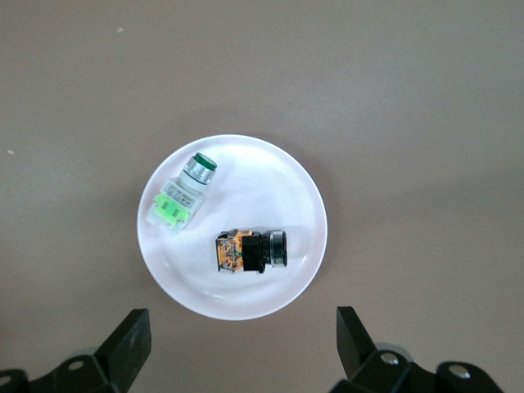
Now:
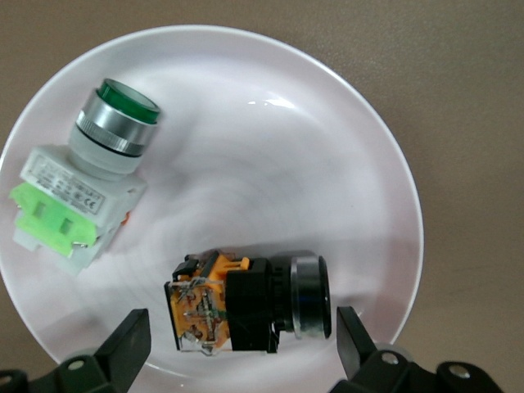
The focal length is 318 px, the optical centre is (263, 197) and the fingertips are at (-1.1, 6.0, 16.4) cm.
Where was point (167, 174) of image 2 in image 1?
[215, 193]
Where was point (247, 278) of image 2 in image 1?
[251, 238]
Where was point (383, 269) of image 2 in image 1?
[311, 239]
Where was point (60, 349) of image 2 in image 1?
[160, 276]
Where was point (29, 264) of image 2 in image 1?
[149, 232]
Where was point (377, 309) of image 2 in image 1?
[309, 257]
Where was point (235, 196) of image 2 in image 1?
[246, 203]
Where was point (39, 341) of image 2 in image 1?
[151, 270]
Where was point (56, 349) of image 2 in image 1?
[158, 275]
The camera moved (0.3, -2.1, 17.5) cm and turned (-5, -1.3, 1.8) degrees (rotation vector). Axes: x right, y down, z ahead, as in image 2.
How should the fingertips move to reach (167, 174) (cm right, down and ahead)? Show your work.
In image 1: (215, 193)
Lens distortion: small
With the camera's turn undone = (215, 193) rotated by (5, 1.3, -1.8) degrees = (222, 167)
Parallax in x = 222 − 167 = 55 px
Pixels from centre = 222 − 263 = -41 px
Depth = (focal length × move right − pixels from centre × move ahead) ÷ parallax = (318 × 0.3 − (-41) × 17.5) ÷ 55 = (95.4 − (-717.5)) ÷ 55 = 812.9 ÷ 55 = 14.8 cm
Right of the camera = (x − centre x) × depth ÷ focal length = (167 − 263) × 14.8 ÷ 318 = -4.5 cm
Down from the camera = (y − centre y) × depth ÷ focal length = (174 − 197) × 14.8 ÷ 318 = -1.1 cm
From the fingertips = (right, down, depth) − fingertips = (-4.5, -1.1, 14.8) − (-1.1, 6.0, 16.4) = (-3.4, -7.1, -1.6) cm
Between the fingers? no
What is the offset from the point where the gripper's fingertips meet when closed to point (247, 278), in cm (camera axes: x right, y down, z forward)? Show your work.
In image 1: (251, 238)
Lens distortion: small
With the camera's turn undone = (251, 238) rotated by (5, 1.3, -1.8) degrees = (259, 210)
Parallax in y = 210 − 278 = -68 px
Pixels from centre = 210 − 197 = 13 px
Depth = (focal length × move down − pixels from centre × move ahead) ÷ parallax = (318 × (-2.1) − 13 × 17.5) ÷ (-68) = (-667.8 − 227.5) ÷ (-68) = -895.3 ÷ (-68) = 13.2 cm
Right of the camera = (x − centre x) × depth ÷ focal length = (247 − 263) × 13.2 ÷ 318 = -0.7 cm
Down from the camera = (y − centre y) × depth ÷ focal length = (278 − 197) × 13.2 ÷ 318 = 3.4 cm
From the fingertips = (right, down, depth) − fingertips = (-0.7, 3.4, 13.2) − (-1.1, 6.0, 16.4) = (0.4, -2.6, -3.2) cm
Between the fingers? no
